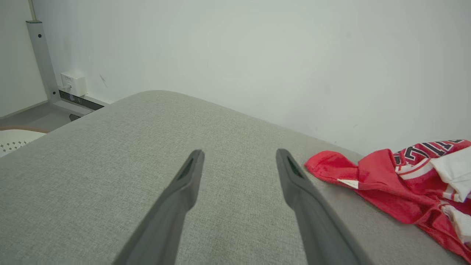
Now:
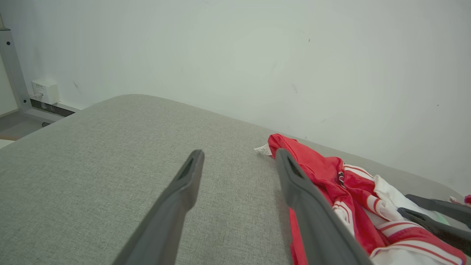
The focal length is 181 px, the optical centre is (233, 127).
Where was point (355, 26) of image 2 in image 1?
[404, 21]
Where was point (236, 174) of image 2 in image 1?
[270, 190]
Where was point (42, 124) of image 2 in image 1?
[70, 116]
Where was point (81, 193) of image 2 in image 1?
[101, 206]
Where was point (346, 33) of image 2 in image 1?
[392, 28]
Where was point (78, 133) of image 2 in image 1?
[101, 133]
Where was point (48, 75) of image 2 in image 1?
[76, 67]
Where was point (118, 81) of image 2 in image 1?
[143, 75]
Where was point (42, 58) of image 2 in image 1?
[71, 51]
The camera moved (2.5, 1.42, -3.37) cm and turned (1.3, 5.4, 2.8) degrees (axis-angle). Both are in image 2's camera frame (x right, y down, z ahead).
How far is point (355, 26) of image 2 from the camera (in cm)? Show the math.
Match in image 1: (404, 21)
Lens distortion: too large to triangulate
Depth ≈ 52.7 cm
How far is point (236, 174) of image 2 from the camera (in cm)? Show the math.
Match in image 1: (270, 190)
Lens distortion: small
Corrected for the turn = (270, 190) rotated by (-1.3, -5.4, -2.8) degrees = (256, 192)
Disparity in x = 256 − 236 = 20 px
Pixels from centre = 256 − 233 = 23 px
Depth = (focal length × move right − pixels from centre × move ahead) ÷ disparity = (181 × 2.5 − 23 × (-3.37)) ÷ 20 = (452.5 − (-77.51)) ÷ 20 = 530.01 ÷ 20 = 26.5 cm
